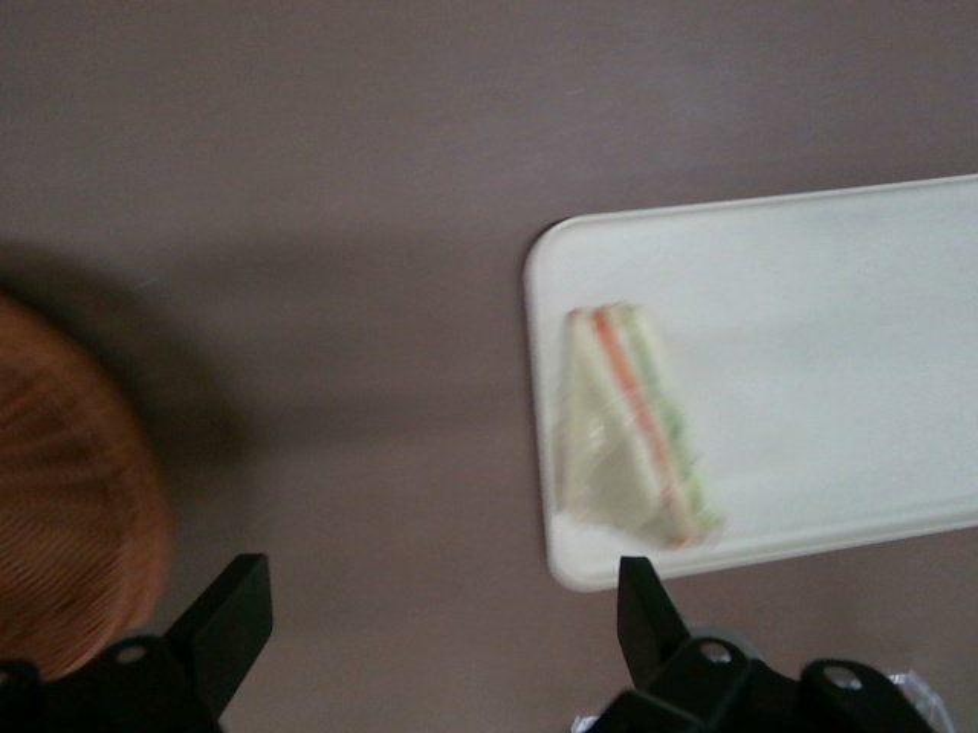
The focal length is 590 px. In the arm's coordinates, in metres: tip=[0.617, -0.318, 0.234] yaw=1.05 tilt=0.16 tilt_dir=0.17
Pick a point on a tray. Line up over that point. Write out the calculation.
Tray: at (825, 306)
Spot straight below the gripper: (436, 357)
Offset right in the image ≈ 0.263 m
Offset up in the image ≈ 0.025 m
Image right, in the arm's axes = (cos(yaw), sin(yaw)) = (cos(1.05), sin(1.05)) = (0.498, 0.867)
Image up, in the arm's axes = (-sin(yaw), cos(yaw)) = (-0.867, 0.498)
Move = offset right × image right + offset up × image up = 0.263 × (0.498, 0.867) + 0.025 × (-0.867, 0.498) = (0.109, 0.240) m
Goal = tip + move = (0.617, -0.318) + (0.109, 0.240) = (0.726, -0.078) m
Distance to move = √(0.109² + 0.240²) = 0.264 m
Already lined up (within 0.02 m)? 0.264 ≥ 0.02, so no
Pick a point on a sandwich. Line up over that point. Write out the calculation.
Sandwich: at (633, 429)
Spot straight below the gripper: (436, 357)
Offset right in the image ≈ 0.127 m
Offset up in the image ≈ -0.051 m
Image right, in the arm's axes = (cos(yaw), sin(yaw)) = (cos(1.05), sin(1.05)) = (0.498, 0.867)
Image up, in the arm's axes = (-sin(yaw), cos(yaw)) = (-0.867, 0.498)
Move = offset right × image right + offset up × image up = 0.127 × (0.498, 0.867) + (-0.051) × (-0.867, 0.498) = (0.107, 0.085) m
Goal = tip + move = (0.617, -0.318) + (0.107, 0.085) = (0.724, -0.233) m
Distance to move = √(0.107² + 0.085²) = 0.137 m
Already lined up (within 0.02 m)? 0.137 ≥ 0.02, so no
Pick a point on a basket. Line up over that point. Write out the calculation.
Basket: at (69, 504)
Spot straight below the gripper: (436, 357)
Offset right in the image ≈ -0.224 m
Offset up in the image ≈ -0.076 m
Image right, in the arm's axes = (cos(yaw), sin(yaw)) = (cos(1.05), sin(1.05)) = (0.498, 0.867)
Image up, in the arm's axes = (-sin(yaw), cos(yaw)) = (-0.867, 0.498)
Move = offset right × image right + offset up × image up = -0.224 × (0.498, 0.867) + (-0.076) × (-0.867, 0.498) = (-0.046, -0.232) m
Goal = tip + move = (0.617, -0.318) + (-0.046, -0.232) = (0.571, -0.550) m
Distance to move = √((-0.046)² + (-0.232)²) = 0.237 m
Already lined up (within 0.02 m)? 0.237 ≥ 0.02, so no
